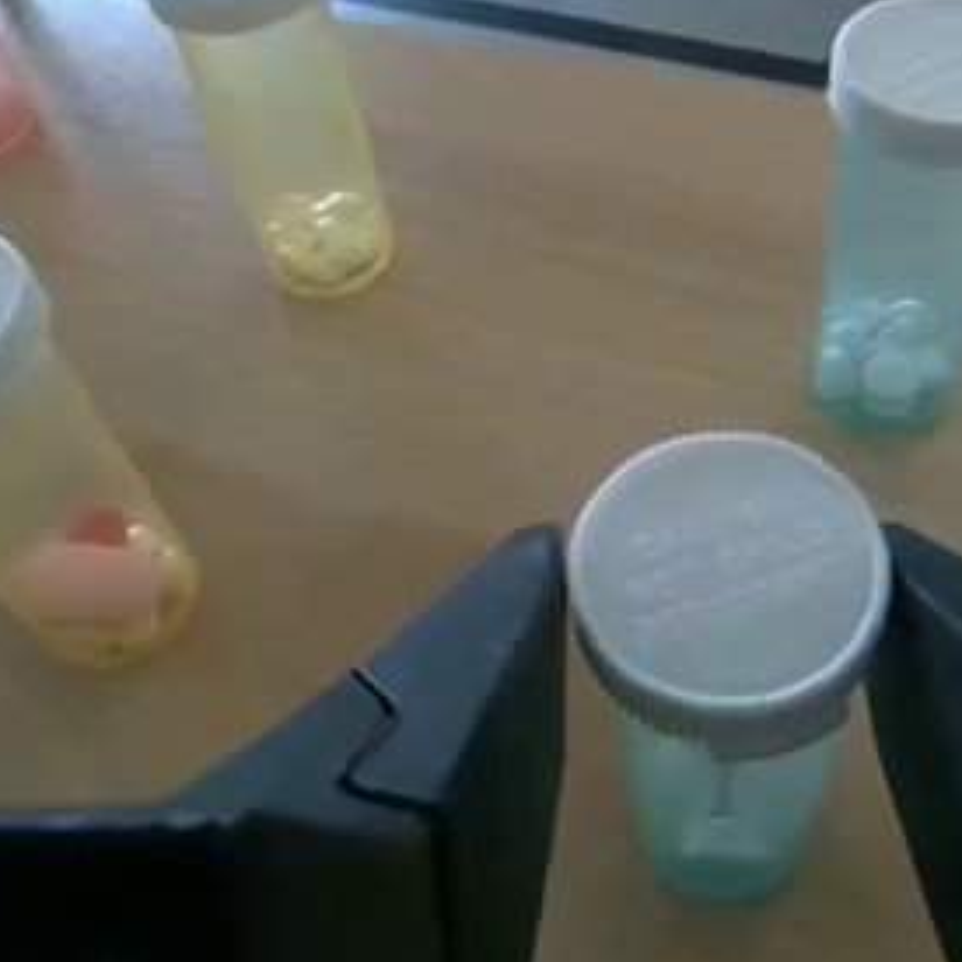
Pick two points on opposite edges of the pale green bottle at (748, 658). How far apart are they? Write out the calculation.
Actual size ≈ 2.2 cm
Opposite edges: (615, 701), (885, 614)
Size in pixels = √((885 - 615)² + (701 - 614)²) = 284 px
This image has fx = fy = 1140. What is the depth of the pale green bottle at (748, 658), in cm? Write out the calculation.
Distance = focal length × actual size / size in pixels = 1140 × 2.2 / 284 = 8.8 cm
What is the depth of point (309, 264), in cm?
19.8
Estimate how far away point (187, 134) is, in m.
0.24
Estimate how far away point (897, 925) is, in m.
0.13
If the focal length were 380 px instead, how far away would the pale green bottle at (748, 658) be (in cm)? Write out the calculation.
Distance = focal length × actual size / size in pixels = 380 × 2.2 / 284 = 2.9 cm
